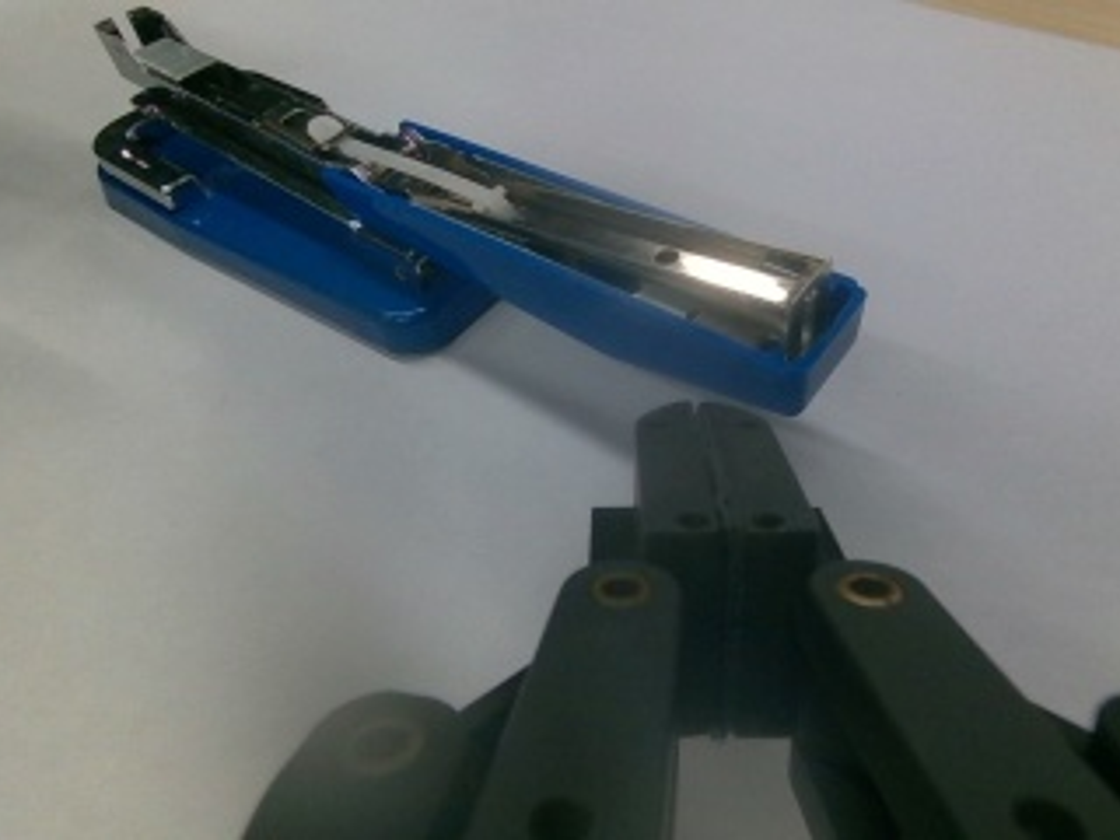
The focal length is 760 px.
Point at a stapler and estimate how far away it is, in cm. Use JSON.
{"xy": [397, 229], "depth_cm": 15.8}
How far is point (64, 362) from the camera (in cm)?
17.6
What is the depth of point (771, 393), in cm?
11.8
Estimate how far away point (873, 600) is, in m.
0.066
